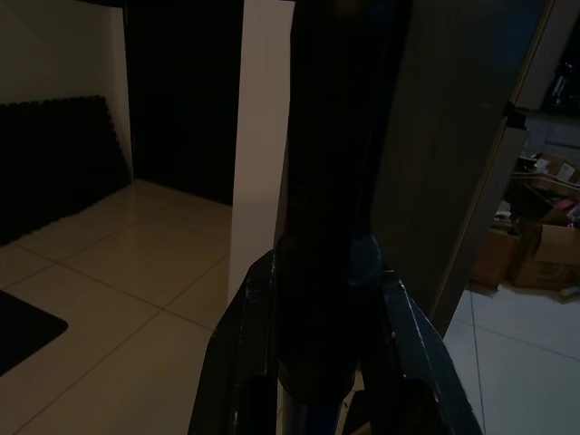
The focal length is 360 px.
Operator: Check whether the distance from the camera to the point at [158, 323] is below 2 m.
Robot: Yes.
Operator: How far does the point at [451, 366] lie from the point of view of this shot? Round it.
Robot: Its depth is about 0.07 m.
